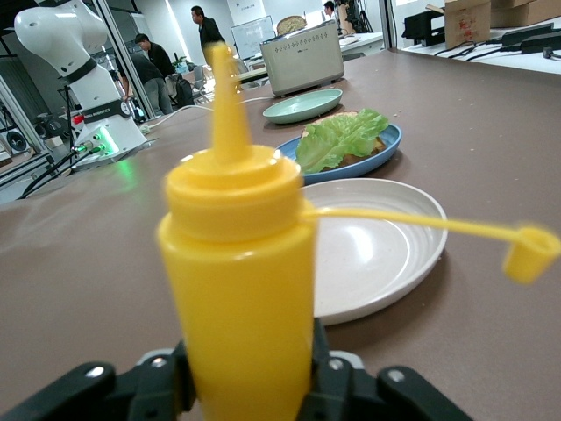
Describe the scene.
A black gripper is at a yellow squeeze bottle above a brown table with several plates, one of them holding food topped with lettuce. A white robot arm stands on the left, and a few people are in the room behind.
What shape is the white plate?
The white plate is round.
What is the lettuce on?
The lettuce is on top of food on a blue plate.
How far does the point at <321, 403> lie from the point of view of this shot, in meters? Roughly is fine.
0.09
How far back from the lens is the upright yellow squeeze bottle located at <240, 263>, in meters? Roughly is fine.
0.08
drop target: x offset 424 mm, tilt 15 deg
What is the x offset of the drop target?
424 mm
